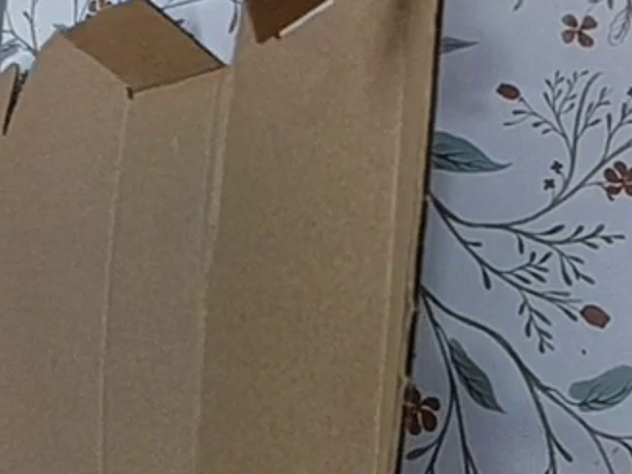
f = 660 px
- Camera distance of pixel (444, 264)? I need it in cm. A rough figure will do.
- The estimated depth of pixel (444, 264) from the camera is 22 centimeters.
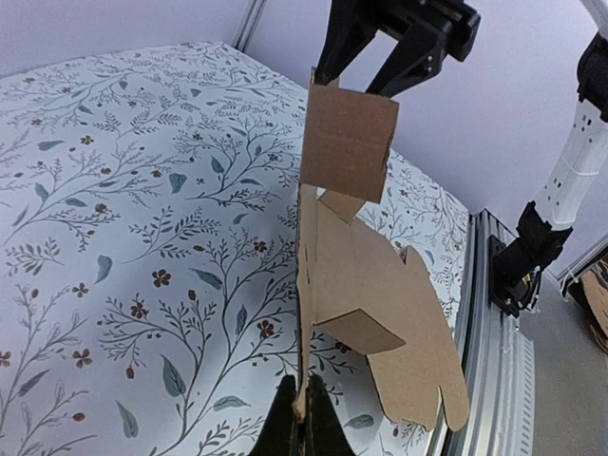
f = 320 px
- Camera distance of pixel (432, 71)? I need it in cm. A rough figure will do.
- The estimated depth of pixel (432, 71) from the camera is 21 centimeters.
